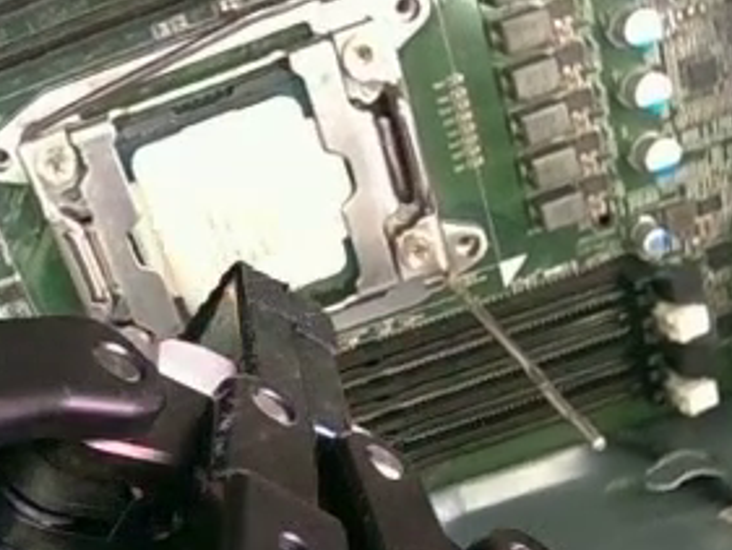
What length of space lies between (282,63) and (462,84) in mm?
41

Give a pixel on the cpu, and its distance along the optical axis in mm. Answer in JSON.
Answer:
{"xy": [248, 204], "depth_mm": 233}

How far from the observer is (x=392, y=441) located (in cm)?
26.8

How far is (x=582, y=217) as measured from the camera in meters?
0.252

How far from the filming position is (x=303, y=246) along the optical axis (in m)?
0.240

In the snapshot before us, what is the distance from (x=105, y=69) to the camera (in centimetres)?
22.3

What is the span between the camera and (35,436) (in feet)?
0.319

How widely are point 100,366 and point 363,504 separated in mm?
34

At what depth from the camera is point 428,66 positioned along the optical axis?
0.238 m

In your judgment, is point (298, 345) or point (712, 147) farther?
point (712, 147)

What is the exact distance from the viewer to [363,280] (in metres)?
0.246

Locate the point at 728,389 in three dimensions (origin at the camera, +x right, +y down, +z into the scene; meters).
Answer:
(0.093, 0.031, 0.284)

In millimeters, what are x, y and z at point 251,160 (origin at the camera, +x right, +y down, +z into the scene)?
(-26, -25, 230)

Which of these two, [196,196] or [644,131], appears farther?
[644,131]

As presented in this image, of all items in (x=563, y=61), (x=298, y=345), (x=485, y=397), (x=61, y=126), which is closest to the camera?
(x=298, y=345)

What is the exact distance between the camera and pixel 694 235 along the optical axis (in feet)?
0.873

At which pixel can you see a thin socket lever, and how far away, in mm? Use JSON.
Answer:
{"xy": [519, 358], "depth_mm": 267}

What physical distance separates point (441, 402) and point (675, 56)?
95 mm

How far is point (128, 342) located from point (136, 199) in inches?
4.62
